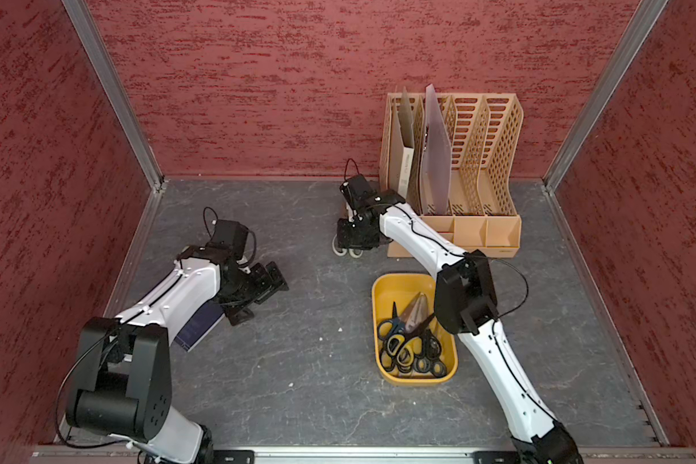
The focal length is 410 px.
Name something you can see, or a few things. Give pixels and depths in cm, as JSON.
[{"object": "translucent purple document folder", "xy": [436, 192], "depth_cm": 119.0}]
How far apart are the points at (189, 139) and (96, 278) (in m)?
0.438
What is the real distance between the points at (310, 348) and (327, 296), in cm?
13.7
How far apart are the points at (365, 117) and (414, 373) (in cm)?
65.0
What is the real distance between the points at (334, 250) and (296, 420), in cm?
39.7
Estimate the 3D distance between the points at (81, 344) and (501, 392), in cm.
62.0
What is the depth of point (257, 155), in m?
1.212
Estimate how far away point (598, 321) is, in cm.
97.2
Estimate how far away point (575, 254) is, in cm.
113.4
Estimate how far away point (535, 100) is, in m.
1.066
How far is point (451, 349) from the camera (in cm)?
84.7
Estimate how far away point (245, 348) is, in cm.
91.0
